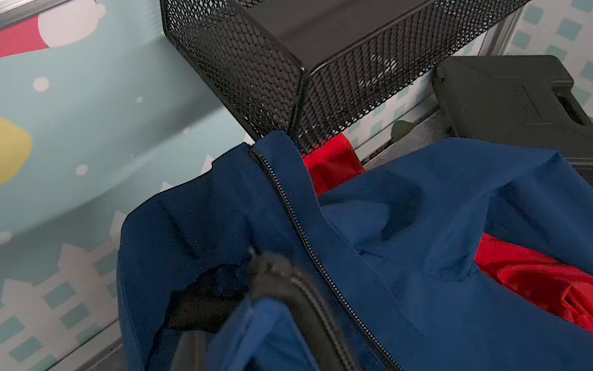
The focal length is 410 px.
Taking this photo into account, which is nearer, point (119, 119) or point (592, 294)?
point (119, 119)

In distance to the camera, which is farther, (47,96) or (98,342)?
(98,342)

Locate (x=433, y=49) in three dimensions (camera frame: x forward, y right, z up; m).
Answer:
(0.284, 0.087, 0.086)

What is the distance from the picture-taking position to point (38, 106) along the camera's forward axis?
28.6cm

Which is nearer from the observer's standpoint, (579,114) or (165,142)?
(165,142)

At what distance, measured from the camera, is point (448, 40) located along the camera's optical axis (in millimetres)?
296

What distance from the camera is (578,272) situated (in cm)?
48.8

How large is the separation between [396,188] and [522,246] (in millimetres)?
173

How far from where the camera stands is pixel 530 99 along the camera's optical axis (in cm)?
69.4

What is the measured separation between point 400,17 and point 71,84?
0.25 metres

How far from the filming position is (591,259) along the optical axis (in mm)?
497

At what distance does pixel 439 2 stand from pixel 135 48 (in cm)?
23.3

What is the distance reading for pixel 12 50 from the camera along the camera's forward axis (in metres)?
0.25

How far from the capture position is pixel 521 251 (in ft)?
1.67

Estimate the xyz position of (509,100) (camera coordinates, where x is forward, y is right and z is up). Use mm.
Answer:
(690, 312, 128)

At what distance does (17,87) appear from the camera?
10.43 inches

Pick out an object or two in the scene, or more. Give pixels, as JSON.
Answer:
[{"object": "black zipper teeth", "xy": [335, 342]}]

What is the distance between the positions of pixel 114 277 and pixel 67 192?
6.18 inches
